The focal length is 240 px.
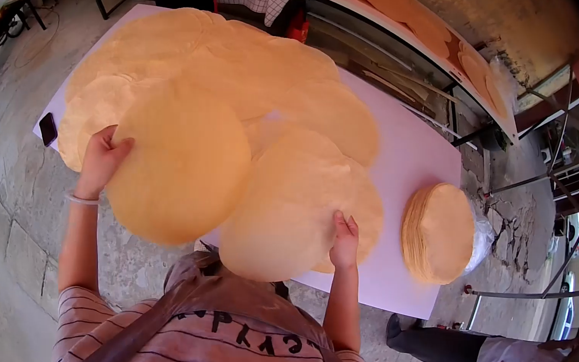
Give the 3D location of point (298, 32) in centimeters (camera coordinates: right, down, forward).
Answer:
(9.0, -101.4, 139.0)

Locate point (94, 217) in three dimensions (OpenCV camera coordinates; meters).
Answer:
(-0.305, 0.058, 0.273)

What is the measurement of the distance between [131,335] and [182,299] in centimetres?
9.7

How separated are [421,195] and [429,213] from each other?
0.08 metres

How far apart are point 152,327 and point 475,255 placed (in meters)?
1.73

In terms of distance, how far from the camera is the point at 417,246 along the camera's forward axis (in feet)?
2.23

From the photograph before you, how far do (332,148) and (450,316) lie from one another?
2.34 meters

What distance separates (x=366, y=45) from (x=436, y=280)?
2058mm

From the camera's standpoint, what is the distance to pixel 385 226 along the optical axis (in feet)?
2.65

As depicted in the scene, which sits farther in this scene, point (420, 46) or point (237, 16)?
point (237, 16)

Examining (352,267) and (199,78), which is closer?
(352,267)

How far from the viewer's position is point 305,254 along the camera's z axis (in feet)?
1.49

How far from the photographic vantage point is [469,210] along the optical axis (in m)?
0.75

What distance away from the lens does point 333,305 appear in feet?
1.37

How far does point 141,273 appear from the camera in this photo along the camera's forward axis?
1.12m

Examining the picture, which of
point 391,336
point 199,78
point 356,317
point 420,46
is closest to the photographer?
point 356,317

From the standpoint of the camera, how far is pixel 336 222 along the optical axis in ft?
1.50

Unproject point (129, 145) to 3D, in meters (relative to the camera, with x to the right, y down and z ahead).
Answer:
(-0.251, -0.058, 0.307)

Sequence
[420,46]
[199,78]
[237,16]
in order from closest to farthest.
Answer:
[199,78]
[420,46]
[237,16]

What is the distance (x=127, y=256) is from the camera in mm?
1126

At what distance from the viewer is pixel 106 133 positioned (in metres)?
0.27

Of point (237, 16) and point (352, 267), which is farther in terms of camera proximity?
point (237, 16)

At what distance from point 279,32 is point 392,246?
4.716ft
